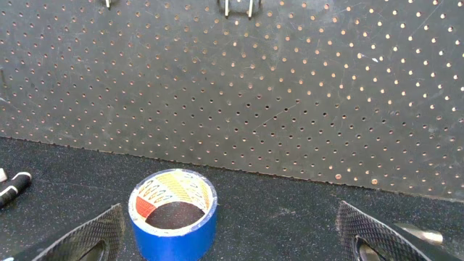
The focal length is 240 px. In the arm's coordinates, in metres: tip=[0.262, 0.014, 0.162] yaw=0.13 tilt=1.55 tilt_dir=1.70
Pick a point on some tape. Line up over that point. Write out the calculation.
Tape: at (173, 213)
Going straight down, the gripper lands: below the picture
Offset right in the picture ≈ -0.061 m
Offset up in the picture ≈ 0.132 m
Picture right, in the arm's axes = (cos(yaw), sin(yaw)) = (cos(0.13), sin(0.13)) = (0.992, 0.130)
Picture up, in the arm's axes = (-sin(yaw), cos(yaw)) = (-0.130, 0.992)
Move = offset right × picture right + offset up × picture up = -0.061 × (0.992, 0.130) + 0.132 × (-0.130, 0.992) = (-0.078, 0.123) m
New position = tip + move = (0.262, 0.014) + (-0.078, 0.123) = (0.184, 0.137) m
Length of the move = √((-0.078)² + 0.123²) = 0.146 m
Lined up before moving (within 0.02 m)? 0.146 ≥ 0.02, so no
